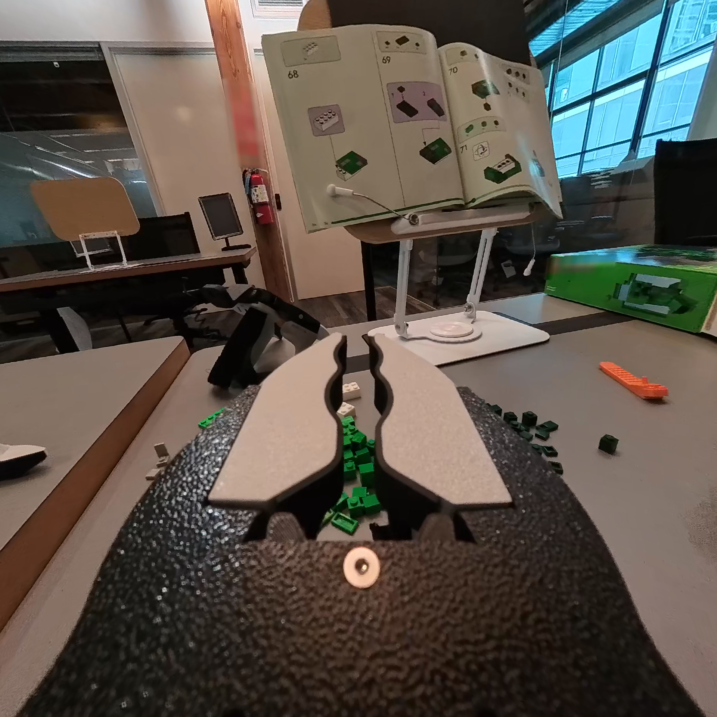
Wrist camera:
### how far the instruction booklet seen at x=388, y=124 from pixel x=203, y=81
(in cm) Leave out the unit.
376.3

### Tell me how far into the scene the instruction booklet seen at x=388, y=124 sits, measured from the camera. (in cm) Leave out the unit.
30.6

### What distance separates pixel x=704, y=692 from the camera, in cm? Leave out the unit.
11.2

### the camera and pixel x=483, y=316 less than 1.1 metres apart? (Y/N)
Y.

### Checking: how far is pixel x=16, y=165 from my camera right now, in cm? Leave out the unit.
280.5

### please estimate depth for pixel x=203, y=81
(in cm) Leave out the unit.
282.9

